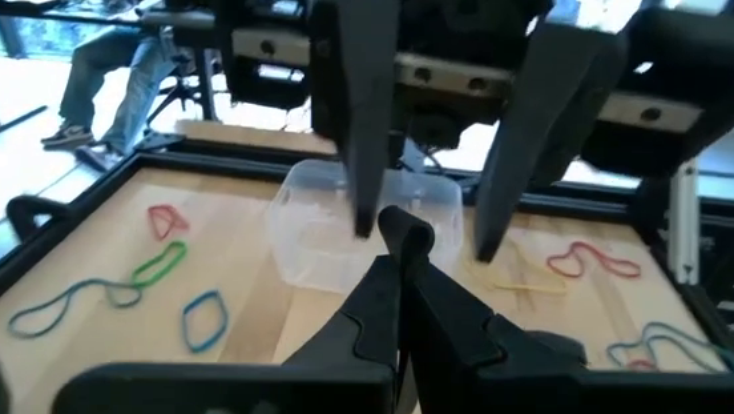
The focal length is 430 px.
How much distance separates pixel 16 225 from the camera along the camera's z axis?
19.55 inches

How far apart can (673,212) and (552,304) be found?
0.222 meters

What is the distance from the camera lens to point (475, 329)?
0.069 metres

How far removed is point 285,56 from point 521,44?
0.088 m

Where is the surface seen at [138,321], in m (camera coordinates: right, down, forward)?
(-0.219, 0.110, 0.403)

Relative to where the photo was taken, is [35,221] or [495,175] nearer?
[495,175]

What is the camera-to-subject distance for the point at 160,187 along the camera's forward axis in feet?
1.943

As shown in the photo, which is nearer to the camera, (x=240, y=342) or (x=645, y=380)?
(x=645, y=380)

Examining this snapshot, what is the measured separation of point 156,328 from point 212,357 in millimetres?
67

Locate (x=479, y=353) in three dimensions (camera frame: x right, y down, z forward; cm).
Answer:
(1.6, 2.1, 6.2)

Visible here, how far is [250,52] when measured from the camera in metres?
0.166

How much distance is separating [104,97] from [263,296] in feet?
8.660

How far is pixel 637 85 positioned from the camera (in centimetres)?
15.6

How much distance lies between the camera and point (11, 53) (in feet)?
11.040

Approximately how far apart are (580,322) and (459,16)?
1.292 ft

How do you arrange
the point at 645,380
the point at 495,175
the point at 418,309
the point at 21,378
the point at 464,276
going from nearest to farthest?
the point at 645,380, the point at 418,309, the point at 495,175, the point at 21,378, the point at 464,276

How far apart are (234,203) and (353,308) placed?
0.531m

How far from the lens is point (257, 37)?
0.162 metres

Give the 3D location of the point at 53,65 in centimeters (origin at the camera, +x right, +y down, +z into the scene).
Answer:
(-257.0, -115.7, 337.4)

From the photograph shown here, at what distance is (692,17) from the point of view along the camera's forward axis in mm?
138

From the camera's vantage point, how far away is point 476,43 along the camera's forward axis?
0.157 metres

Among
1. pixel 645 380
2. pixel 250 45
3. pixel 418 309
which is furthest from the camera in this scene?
pixel 250 45

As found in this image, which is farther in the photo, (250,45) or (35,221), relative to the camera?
(35,221)
